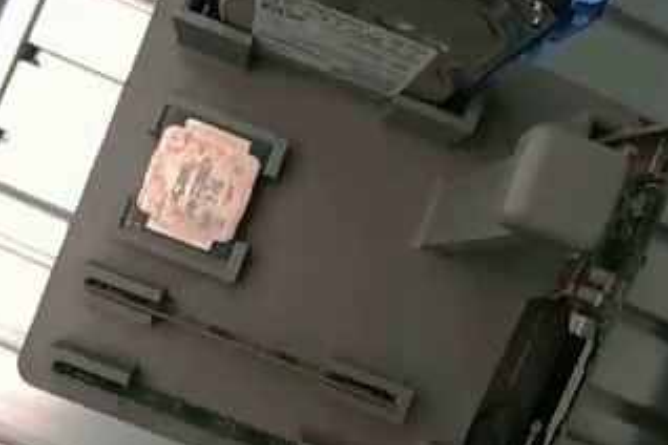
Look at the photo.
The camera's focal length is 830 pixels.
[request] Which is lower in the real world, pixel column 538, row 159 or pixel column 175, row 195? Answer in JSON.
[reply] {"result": "pixel column 175, row 195"}
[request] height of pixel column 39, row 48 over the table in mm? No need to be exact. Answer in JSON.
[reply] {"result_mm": 0}
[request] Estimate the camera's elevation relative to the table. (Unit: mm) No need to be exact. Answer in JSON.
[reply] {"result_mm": 364}
